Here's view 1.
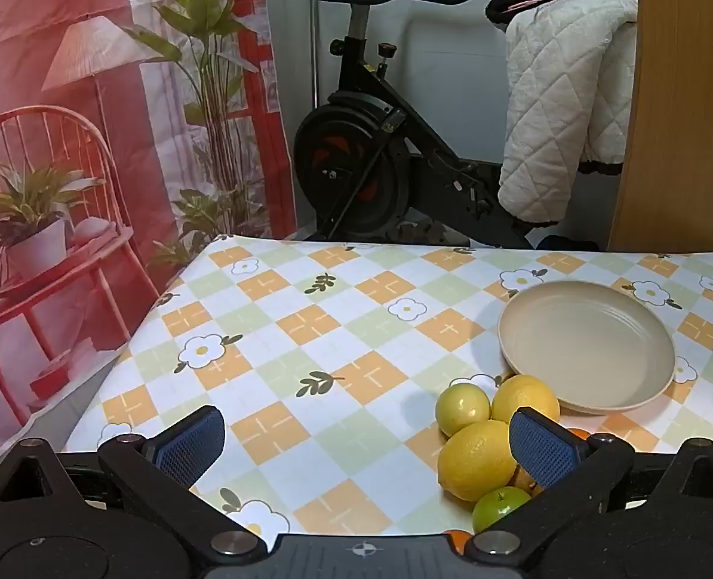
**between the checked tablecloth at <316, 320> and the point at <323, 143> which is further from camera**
The point at <323, 143>

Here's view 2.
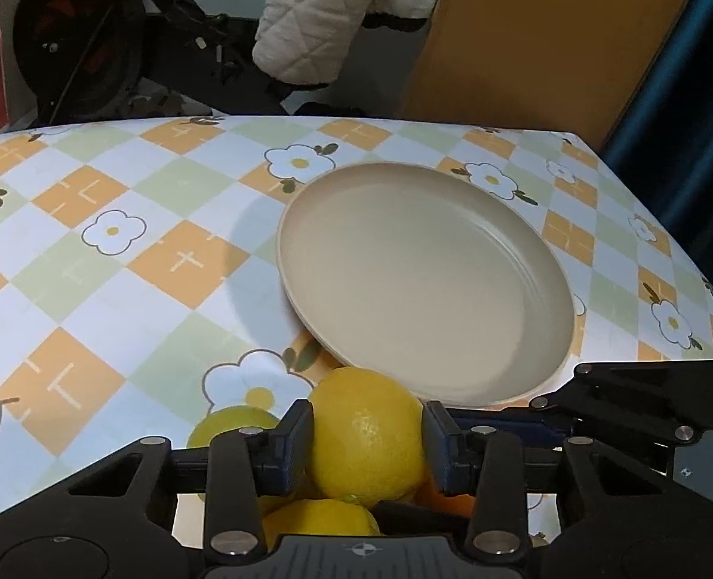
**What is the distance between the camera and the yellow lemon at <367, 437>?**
15.1 centimeters

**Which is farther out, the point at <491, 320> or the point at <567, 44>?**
The point at <567, 44>

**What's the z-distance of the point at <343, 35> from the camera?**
66.2 centimeters

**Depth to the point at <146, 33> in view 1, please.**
76.2 centimeters

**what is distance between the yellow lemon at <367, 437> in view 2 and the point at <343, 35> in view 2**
70.0 centimeters

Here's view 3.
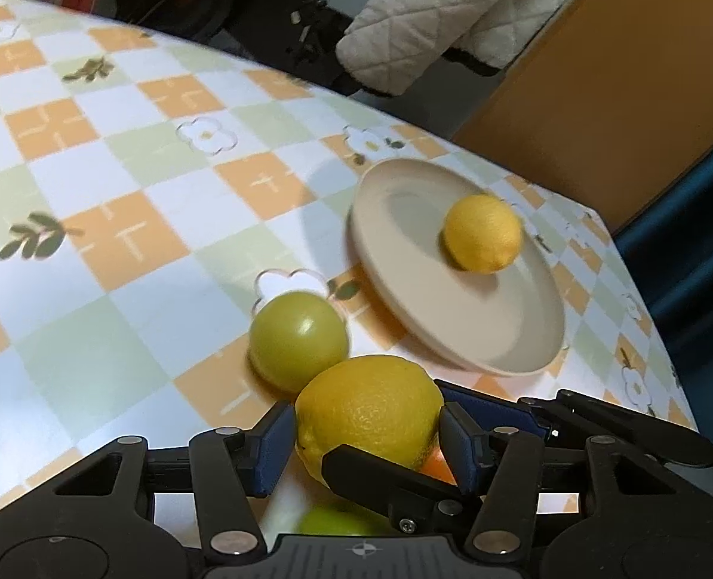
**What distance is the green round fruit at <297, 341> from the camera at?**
19.0 centimeters

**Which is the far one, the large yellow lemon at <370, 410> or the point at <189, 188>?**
The point at <189, 188>

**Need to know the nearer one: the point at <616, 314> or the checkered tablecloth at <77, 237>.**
The checkered tablecloth at <77, 237>

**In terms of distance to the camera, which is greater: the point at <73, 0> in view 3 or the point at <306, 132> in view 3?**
The point at <73, 0> in view 3

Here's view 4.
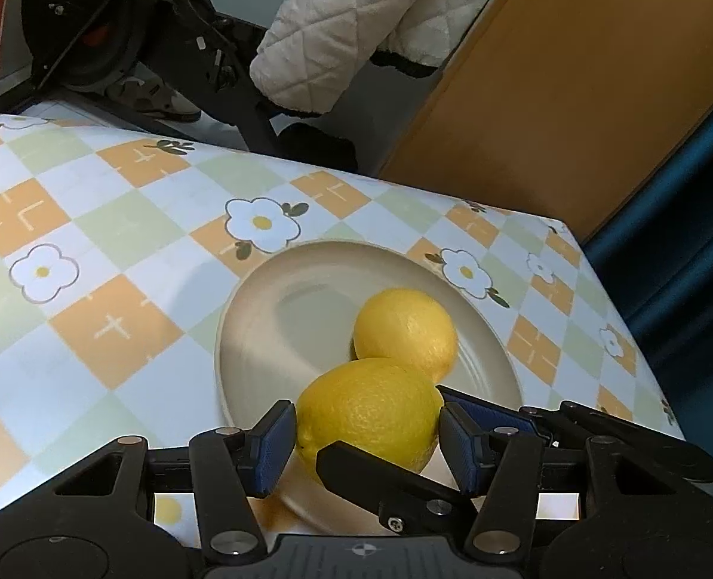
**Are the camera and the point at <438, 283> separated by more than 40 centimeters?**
No

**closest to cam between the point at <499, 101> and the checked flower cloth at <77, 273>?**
The checked flower cloth at <77, 273>

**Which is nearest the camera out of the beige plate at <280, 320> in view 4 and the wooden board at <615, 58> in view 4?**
The beige plate

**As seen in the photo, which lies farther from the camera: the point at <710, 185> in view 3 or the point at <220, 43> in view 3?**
The point at <220, 43> in view 3

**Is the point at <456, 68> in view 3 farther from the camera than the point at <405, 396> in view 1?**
Yes

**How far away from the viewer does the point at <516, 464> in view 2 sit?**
8.5 centimeters

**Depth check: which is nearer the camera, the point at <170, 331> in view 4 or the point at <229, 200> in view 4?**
The point at <170, 331> in view 4

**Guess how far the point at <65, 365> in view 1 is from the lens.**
83.9 centimeters

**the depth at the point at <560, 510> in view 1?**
6.4 centimeters

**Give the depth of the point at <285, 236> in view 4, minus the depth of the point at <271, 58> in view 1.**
-74.1 centimeters

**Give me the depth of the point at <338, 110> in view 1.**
132.7 centimeters

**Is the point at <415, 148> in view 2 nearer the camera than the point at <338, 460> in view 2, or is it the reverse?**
The point at <338, 460> in view 2

